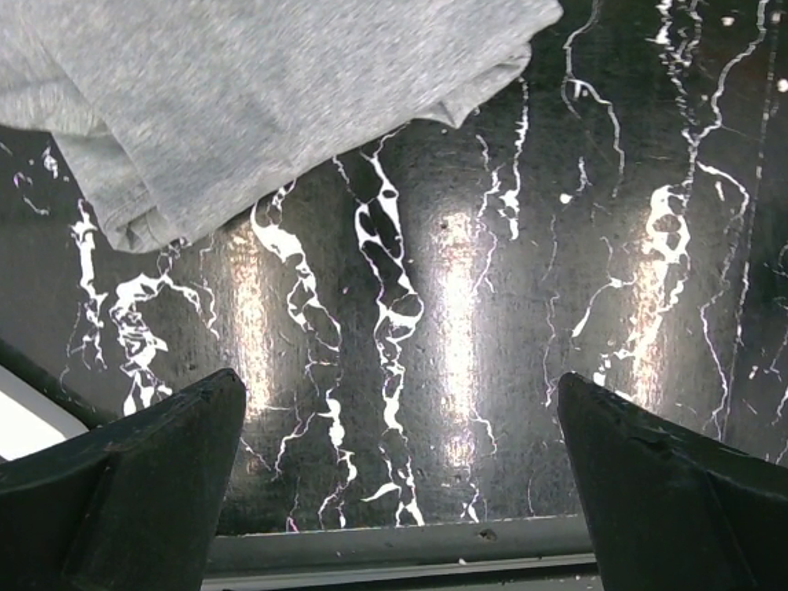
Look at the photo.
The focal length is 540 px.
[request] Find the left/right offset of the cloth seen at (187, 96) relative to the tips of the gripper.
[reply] Left: 0.102 m.
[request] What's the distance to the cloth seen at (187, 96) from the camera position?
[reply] Around 0.245 m.
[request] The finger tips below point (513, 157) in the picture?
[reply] Yes.
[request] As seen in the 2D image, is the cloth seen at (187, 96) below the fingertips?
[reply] No.
